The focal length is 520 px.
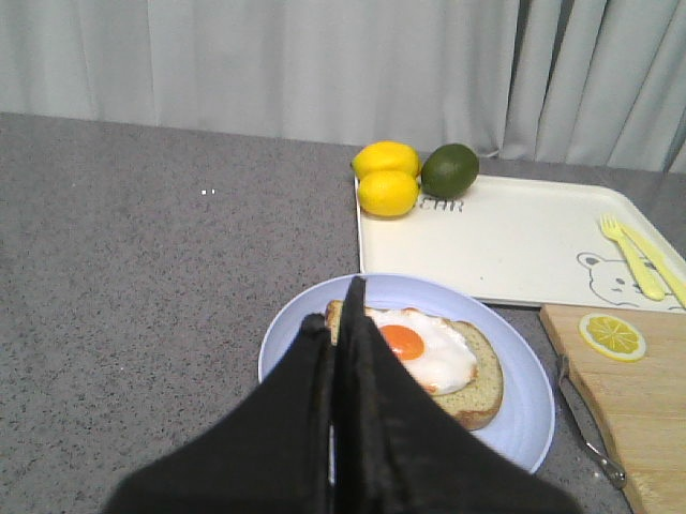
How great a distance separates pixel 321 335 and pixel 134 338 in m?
0.380

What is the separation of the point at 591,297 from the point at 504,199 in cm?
19.7

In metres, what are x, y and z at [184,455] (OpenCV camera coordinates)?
(-0.019, 0.027, 0.063)

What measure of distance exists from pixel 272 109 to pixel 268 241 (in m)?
0.278

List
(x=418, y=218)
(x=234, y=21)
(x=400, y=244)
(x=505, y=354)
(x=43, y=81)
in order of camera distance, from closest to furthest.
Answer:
(x=505, y=354) → (x=400, y=244) → (x=418, y=218) → (x=234, y=21) → (x=43, y=81)

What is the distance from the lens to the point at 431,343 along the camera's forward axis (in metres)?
0.426

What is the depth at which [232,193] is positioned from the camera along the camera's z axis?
0.651 m

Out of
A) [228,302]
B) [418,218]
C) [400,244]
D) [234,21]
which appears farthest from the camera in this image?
[234,21]

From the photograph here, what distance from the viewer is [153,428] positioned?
377mm

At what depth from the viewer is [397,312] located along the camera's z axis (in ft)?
1.499

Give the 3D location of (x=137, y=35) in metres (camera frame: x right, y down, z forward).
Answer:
(-0.275, -0.264, 0.708)

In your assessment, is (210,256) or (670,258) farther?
(670,258)

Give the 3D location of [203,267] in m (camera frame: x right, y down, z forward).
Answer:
(-0.142, 0.034, 0.529)

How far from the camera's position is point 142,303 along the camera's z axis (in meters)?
0.478

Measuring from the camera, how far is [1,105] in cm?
76.7

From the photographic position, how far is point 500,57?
72.9cm

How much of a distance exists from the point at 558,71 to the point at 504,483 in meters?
0.798

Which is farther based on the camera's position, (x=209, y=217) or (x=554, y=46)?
(x=554, y=46)

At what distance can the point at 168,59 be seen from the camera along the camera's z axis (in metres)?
0.728

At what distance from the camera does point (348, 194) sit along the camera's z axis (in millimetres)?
683

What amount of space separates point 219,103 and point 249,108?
1.71 inches

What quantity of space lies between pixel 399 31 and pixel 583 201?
34.3 centimetres
